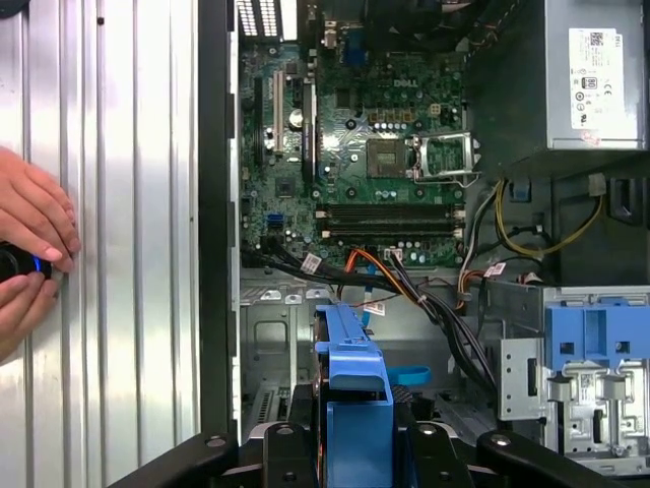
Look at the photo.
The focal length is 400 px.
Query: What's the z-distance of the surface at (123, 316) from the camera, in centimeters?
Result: 44.2 centimeters
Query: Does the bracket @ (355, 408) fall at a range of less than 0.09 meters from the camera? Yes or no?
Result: no
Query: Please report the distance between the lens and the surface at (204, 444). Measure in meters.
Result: 0.106 meters
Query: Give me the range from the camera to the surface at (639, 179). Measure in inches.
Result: 12.1 inches
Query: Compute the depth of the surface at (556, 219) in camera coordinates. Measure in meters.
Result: 0.453 meters
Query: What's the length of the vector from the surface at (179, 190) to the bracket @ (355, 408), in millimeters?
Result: 379 millimeters
